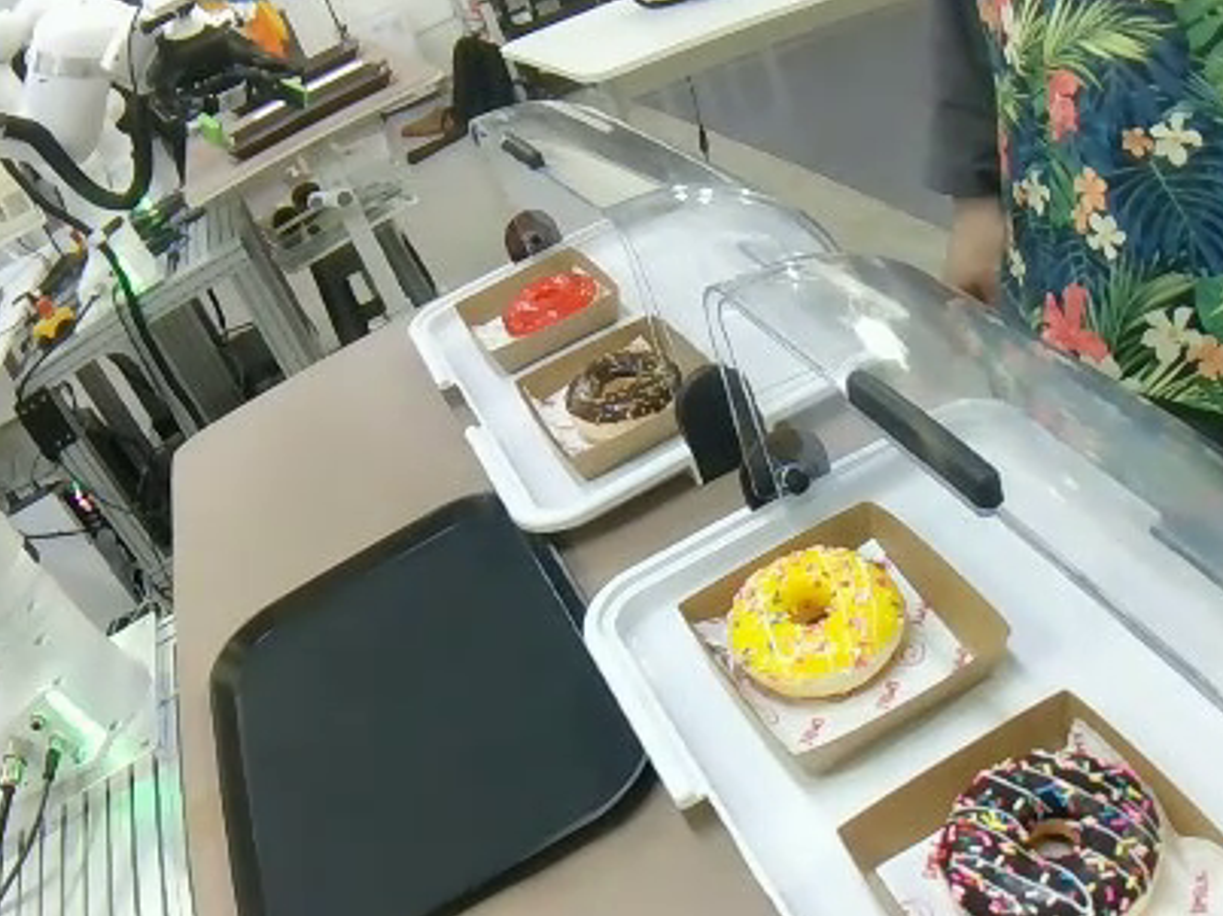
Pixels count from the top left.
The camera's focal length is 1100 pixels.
To end up at the yellow donut at [819, 616], should the black tray at [421, 728] be nudged left or right?
Answer: right
Does the yellow donut at [819, 616] measure under 6 centimeters across? Return a boolean.
Answer: False
Toward which side of the frame must the red-glazed donut at [555, 296] be moved to get to the yellow donut at [819, 616]? Say left or right.
Answer: right
Which way does the red-glazed donut at [555, 296] need to move relative to the camera to reach the black tray at [421, 728], farther or closer?
Answer: closer
The yellow donut at [819, 616] is staying where it is; to get the red-glazed donut at [555, 296] there, must it go farther from the camera or closer to it?
Answer: closer
On screen, relative to the red-glazed donut at [555, 296], is the black tray at [421, 728] up or down?
Answer: down
To get to the red-glazed donut at [555, 296], what vertical direction in the photo does the yellow donut at [819, 616] need to move in?
Answer: up
